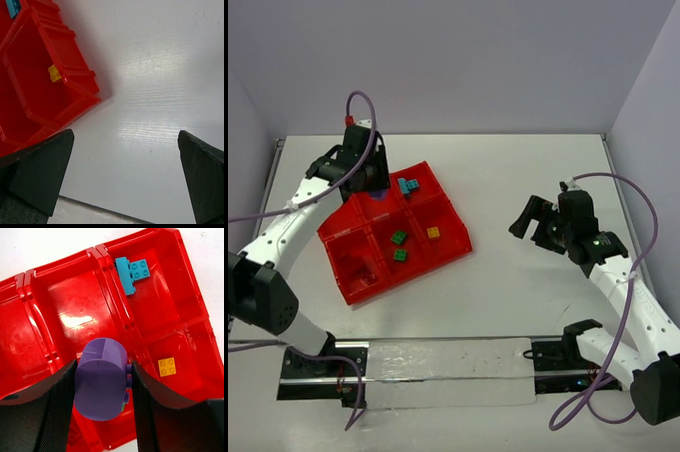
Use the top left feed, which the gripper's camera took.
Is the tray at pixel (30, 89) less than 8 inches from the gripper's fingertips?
no

